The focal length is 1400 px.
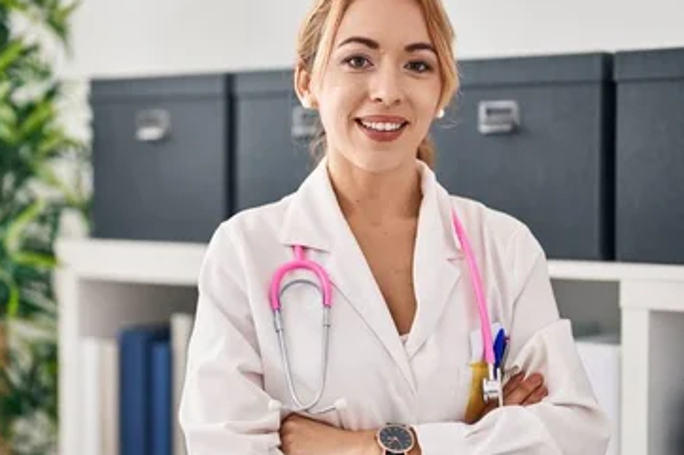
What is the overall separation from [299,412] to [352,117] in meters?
0.36

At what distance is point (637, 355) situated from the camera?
2.10 metres

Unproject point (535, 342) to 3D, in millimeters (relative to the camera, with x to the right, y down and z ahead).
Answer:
(236, 141, 1722)

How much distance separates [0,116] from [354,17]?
1360 mm

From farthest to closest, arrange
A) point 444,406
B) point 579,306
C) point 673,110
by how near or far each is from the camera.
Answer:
point 579,306 → point 673,110 → point 444,406

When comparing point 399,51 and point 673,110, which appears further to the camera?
point 673,110

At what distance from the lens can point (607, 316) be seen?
248 cm

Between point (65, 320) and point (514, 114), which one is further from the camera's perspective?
point (65, 320)

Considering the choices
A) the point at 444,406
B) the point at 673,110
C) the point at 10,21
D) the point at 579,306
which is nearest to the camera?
the point at 444,406

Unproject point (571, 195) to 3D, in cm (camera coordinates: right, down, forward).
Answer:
(35, -5, 216)

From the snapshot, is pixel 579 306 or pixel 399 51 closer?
pixel 399 51

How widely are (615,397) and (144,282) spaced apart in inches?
40.6

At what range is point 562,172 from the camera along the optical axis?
2170 millimetres

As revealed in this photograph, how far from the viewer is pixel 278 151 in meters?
2.47

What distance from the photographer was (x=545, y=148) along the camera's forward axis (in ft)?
7.18

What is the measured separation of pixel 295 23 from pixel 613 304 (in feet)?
2.91

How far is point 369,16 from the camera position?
5.57 ft

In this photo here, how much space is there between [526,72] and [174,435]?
3.16ft

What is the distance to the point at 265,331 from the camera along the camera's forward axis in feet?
5.48

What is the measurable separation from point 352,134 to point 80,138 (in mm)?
1667

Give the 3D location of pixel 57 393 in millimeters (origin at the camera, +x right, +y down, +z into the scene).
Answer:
(-624, 365, 3027)

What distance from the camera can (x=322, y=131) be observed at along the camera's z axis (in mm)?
2017

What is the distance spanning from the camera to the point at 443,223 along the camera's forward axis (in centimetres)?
177
